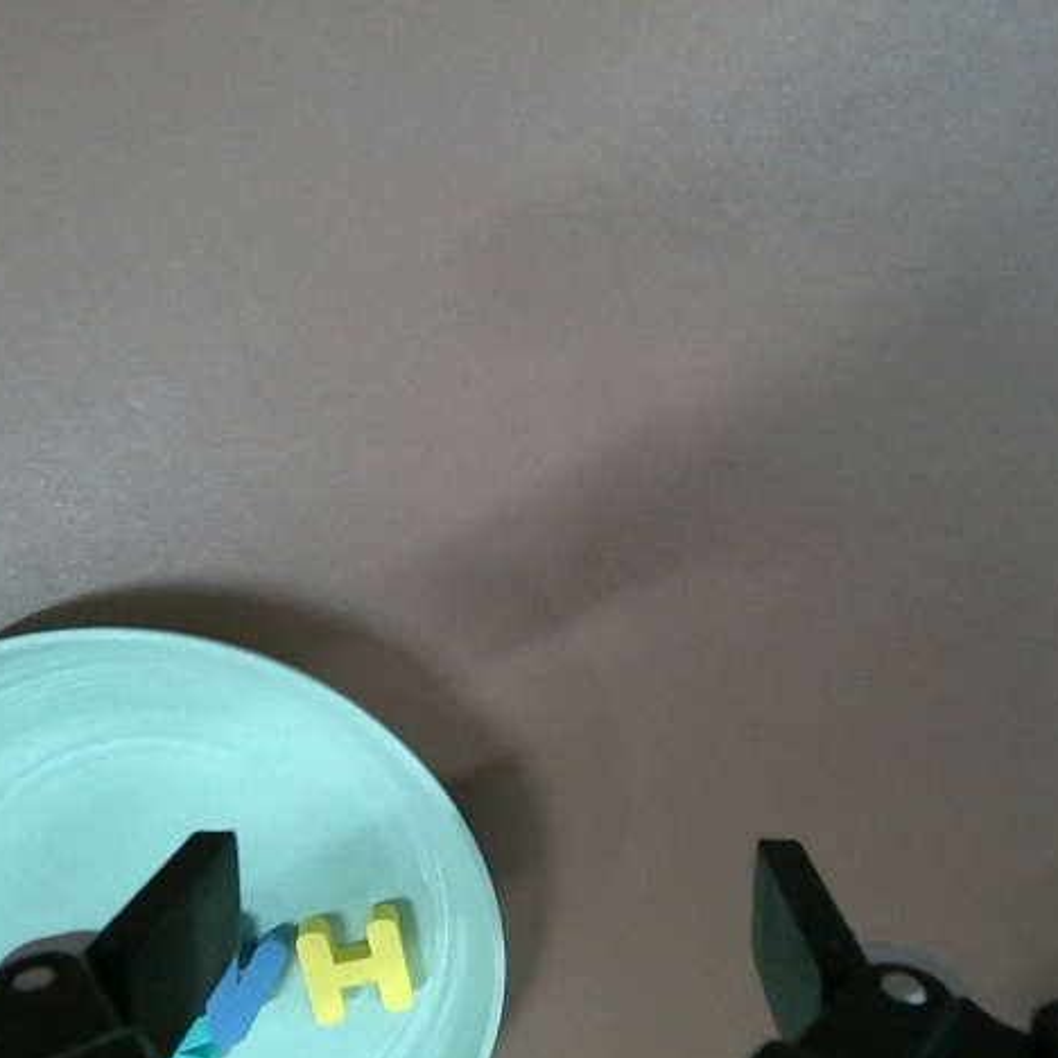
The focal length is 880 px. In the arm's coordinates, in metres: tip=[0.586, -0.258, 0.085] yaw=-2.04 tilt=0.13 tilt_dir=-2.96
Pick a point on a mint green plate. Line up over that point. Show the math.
Mint green plate: at (12, 785)
Spot straight below the gripper: (493, 708)
Offset right in the picture ≈ -0.135 m
Offset up in the picture ≈ -0.015 m
Picture right, in the arm's axes = (cos(yaw), sin(yaw)) = (cos(-2.04), sin(-2.04)) = (-0.452, -0.892)
Picture up, in the arm's axes = (-sin(yaw), cos(yaw)) = (0.892, -0.452)
Move = offset right × picture right + offset up × picture up = -0.135 × (-0.452, -0.892) + (-0.015) × (0.892, -0.452) = (0.048, 0.127) m
Target = tip + move = (0.586, -0.258) + (0.048, 0.127) = (0.634, -0.131) m
Length of the move = √(0.048² + 0.127²) = 0.136 m
Lined up already (within 0.02 m)? 0.136 ≥ 0.02, so no
